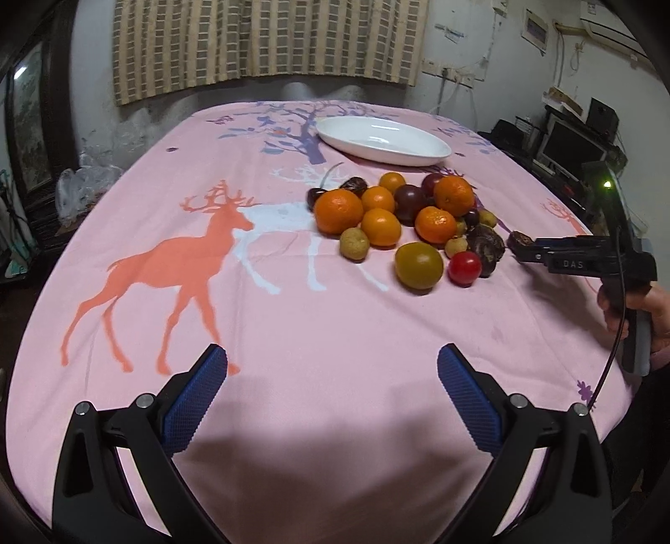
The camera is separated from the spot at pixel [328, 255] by 9 in.
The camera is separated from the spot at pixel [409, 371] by 6 in.
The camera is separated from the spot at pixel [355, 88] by 39 in.
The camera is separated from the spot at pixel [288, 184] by 12 in.
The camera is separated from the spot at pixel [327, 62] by 32 in.
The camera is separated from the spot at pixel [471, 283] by 8 in.
